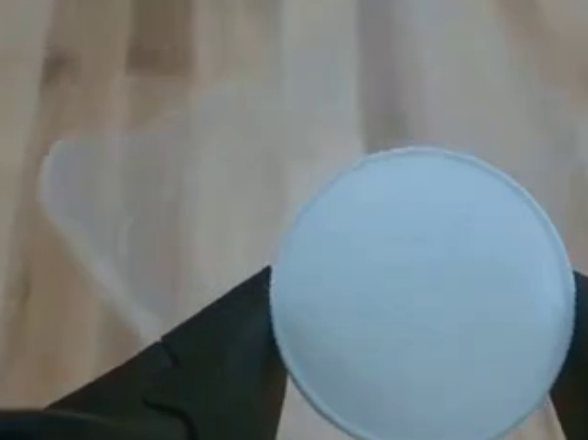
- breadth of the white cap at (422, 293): 4 cm
